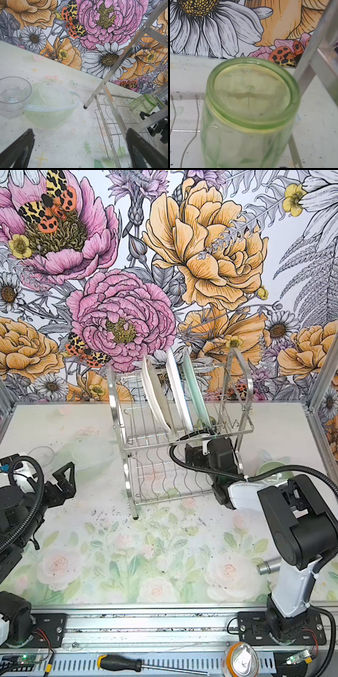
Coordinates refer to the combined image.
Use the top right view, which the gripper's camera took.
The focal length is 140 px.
- Along the viewing direction, how far away is the surface at [205, 25] (inches)?
= 13.2
- How much distance separates the camera from the surface at [178, 126] (inches)?
= 8.2
- Camera distance of the surface at [221, 21] (inches)?
= 13.1
- Distance from camera: which is greater, the surface at [214, 3] or the surface at [178, 117]?
= surface at [214, 3]
- Checking: how far is the surface at [294, 50] from the surface at [214, 3] (inches)?
= 8.5
- How far is the surface at [283, 25] from where the picture was taken (inches)?
= 13.7
- What's the camera depth reading for the surface at [294, 50] (inches)?
= 15.2
